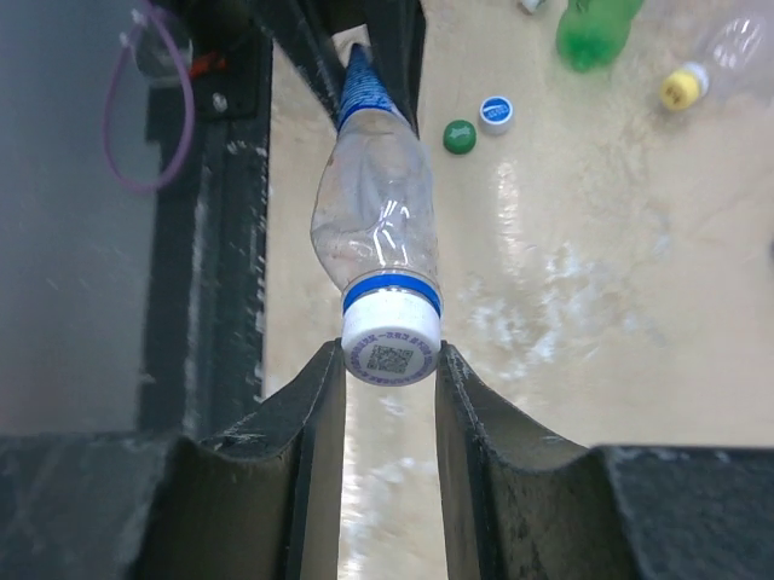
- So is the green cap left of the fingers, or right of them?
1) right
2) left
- 1
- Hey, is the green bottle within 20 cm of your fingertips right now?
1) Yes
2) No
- 2
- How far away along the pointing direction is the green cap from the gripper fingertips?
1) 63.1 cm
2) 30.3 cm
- 2
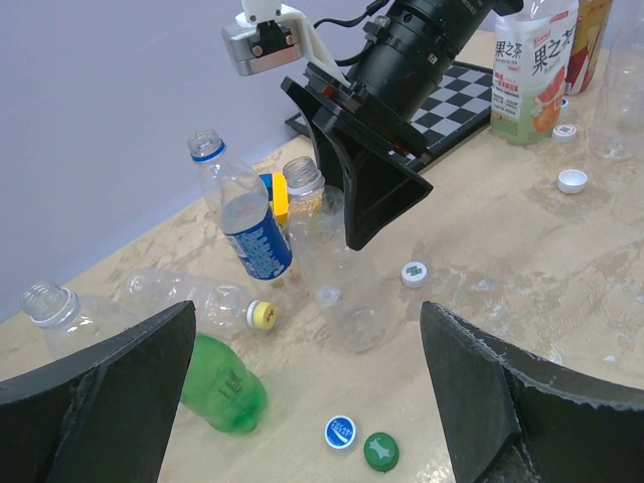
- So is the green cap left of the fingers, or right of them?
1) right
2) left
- 1
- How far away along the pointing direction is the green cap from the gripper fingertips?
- 1.2 cm
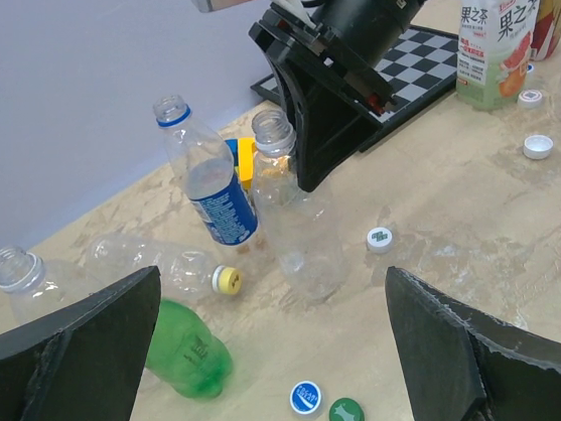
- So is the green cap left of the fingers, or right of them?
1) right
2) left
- 1
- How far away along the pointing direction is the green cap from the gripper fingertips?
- 1.2 cm
